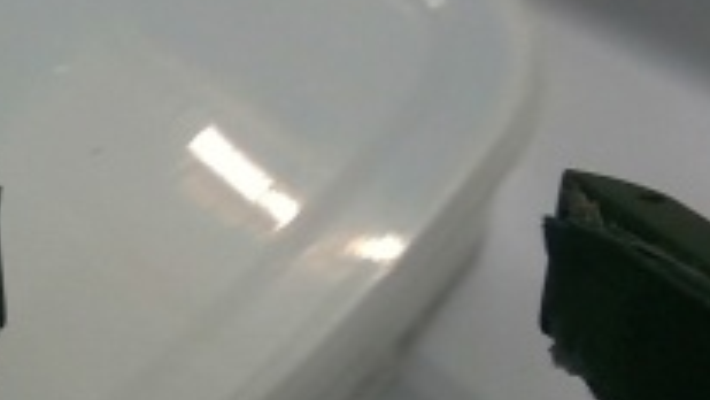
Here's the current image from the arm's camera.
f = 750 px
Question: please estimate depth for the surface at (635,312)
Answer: 8.8 centimeters

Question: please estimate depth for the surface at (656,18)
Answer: 19.2 centimeters

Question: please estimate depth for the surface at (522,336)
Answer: 15.9 centimeters

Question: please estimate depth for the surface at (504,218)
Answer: 17.0 centimeters

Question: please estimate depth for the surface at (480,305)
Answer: 16.2 centimeters

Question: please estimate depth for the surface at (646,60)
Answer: 18.7 centimeters

